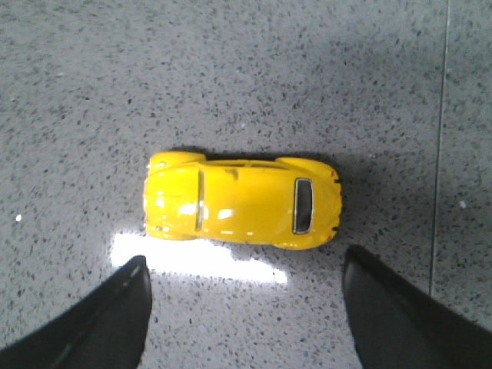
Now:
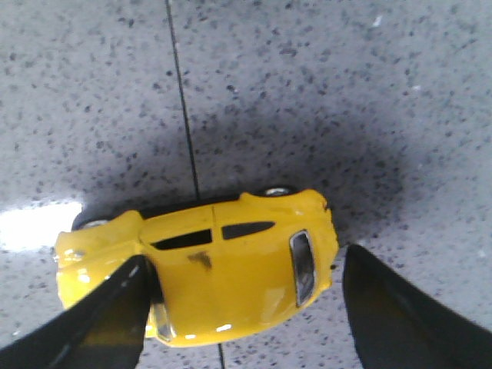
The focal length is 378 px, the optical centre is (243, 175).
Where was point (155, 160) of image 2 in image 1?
[413, 124]
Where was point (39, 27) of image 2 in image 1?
[360, 26]
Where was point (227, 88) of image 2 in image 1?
[478, 82]
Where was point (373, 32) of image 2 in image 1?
out of view
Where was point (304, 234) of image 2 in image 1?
moved
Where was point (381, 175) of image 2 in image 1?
out of view
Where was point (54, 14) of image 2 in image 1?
[372, 20]
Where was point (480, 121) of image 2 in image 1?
out of view
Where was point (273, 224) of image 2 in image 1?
moved
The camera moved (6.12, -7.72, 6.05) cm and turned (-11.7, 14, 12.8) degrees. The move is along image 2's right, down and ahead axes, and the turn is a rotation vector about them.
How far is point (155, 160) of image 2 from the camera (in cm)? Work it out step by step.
Match in image 1: (413, 124)
Lens distortion: small
With the camera's turn undone = (413, 124) rotated by (11.7, -14, -12.8) degrees = (295, 23)
Shift in x = 295 - 155 = 140 px
Pixels from centre = 295 - 243 = 52 px
Depth = (focal length * move right - pixels from centre * move ahead) / shift = (378 * 6.12 - 52 * 6.05) / 140 = (2313.36 - 314.6) / 140 = 1998.76 / 140 = 14.3 cm
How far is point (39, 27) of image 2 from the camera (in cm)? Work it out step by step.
Match in image 1: (360, 26)
Lens distortion: small
With the camera's turn undone = (360, 26) rotated by (11.7, -14, -12.8) degrees = (225, -79)
Shift in x = 225 - 39 = 186 px
Pixels from centre = 225 - 243 = -18 px
Depth = (focal length * move right - pixels from centre * move ahead) / shift = (378 * 6.12 - (-18) * 6.05) / 186 = (2313.36 - (-108.9)) / 186 = 2422.26 / 186 = 13.0 cm
